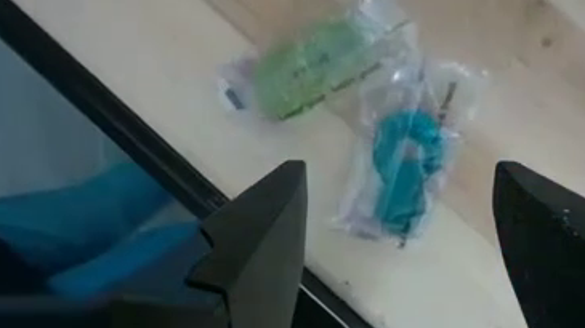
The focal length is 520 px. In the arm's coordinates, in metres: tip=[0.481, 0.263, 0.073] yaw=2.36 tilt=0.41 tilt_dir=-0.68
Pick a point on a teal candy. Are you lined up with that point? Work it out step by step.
Teal candy: pixel (407, 127)
Going straight down, the gripper lands at: (479, 90)
Offset right in the picture ≈ -0.021 m
Offset up in the picture ≈ -0.014 m
Picture right, in the arm's axes = (cos(yaw), sin(yaw)) = (cos(2.36), sin(2.36)) = (-0.710, 0.704)
Picture up, in the arm's axes = (-sin(yaw), cos(yaw)) = (-0.704, -0.710)
Move = offset right * picture right + offset up * picture up = -0.021 * (-0.710, 0.704) + (-0.014) * (-0.704, -0.710) = (0.025, -0.005) m
Goal = tip + move = (0.481, 0.263) + (0.025, -0.005) = (0.506, 0.258) m
Length of the move = sqrt(0.025^2 + (-0.005)^2) = 0.025 m
Lined up (within 0.02 m)? 0.025 >= 0.02, so no
